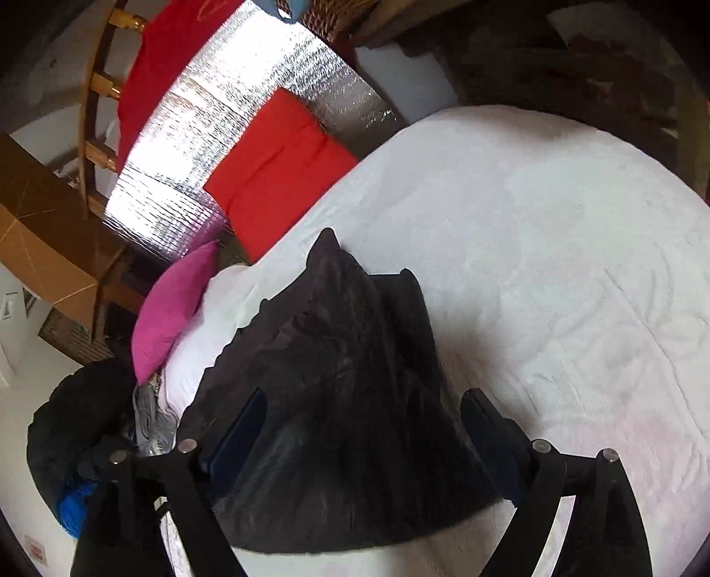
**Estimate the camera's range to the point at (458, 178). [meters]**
0.284 meters

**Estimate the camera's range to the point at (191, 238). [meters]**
0.889 meters

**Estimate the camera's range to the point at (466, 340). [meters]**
0.192 meters

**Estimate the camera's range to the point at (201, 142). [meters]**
0.645 meters

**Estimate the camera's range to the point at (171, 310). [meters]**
0.558 meters

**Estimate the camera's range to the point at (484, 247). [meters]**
0.217 meters

